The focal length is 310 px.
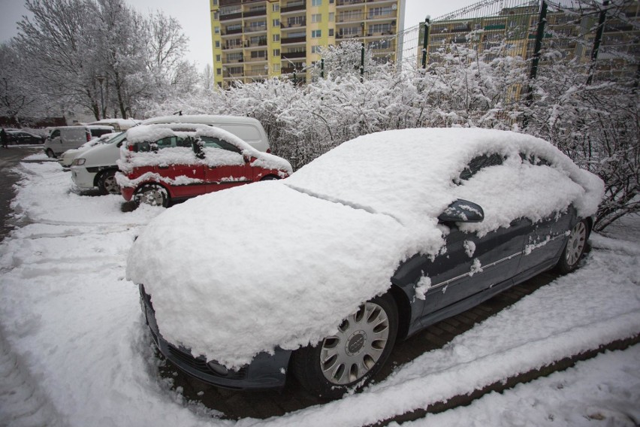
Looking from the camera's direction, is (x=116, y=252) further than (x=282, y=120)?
No

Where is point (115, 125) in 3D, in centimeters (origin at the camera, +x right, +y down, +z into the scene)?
(-1378, -594, 2078)

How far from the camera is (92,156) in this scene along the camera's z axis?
23.7 feet

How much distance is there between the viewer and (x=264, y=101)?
9.97m

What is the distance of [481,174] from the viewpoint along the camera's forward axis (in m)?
2.68

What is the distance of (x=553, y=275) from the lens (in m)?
3.61

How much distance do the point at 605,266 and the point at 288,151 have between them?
8.58 metres

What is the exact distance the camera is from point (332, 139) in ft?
27.2

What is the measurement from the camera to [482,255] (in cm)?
248

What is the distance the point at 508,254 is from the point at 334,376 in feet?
6.04

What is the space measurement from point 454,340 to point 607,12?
16.1 feet

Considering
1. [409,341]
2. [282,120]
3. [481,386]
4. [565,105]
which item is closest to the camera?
[481,386]

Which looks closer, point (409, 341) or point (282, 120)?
point (409, 341)

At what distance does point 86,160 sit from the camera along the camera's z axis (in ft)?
23.7

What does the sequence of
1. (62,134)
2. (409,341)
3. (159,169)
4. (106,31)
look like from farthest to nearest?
1. (106,31)
2. (62,134)
3. (159,169)
4. (409,341)

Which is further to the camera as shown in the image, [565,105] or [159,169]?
[159,169]

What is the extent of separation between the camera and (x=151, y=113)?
723 inches

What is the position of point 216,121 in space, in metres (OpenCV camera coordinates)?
(-2.61, -2.33, 7.81)

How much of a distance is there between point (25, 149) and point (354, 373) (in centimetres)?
3346

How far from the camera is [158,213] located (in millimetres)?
5949

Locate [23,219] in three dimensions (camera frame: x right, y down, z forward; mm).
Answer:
(-5582, 106, 5816)

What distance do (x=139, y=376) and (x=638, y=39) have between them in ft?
21.1

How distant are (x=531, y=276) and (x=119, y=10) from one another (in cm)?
2918
